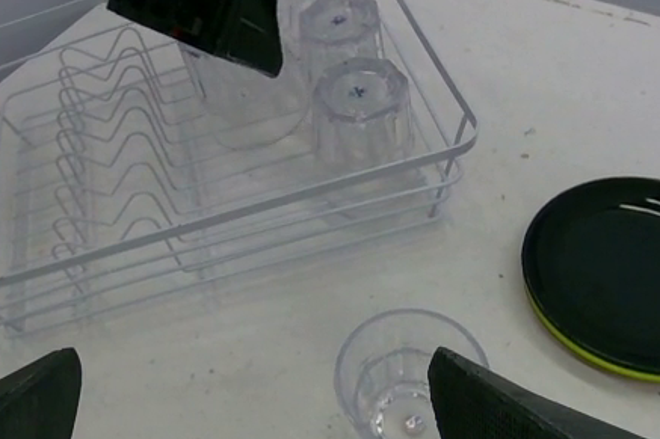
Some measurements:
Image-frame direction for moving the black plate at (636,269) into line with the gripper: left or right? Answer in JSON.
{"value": "left"}
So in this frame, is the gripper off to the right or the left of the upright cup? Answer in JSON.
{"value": "left"}
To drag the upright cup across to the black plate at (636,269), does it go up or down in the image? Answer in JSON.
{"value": "up"}
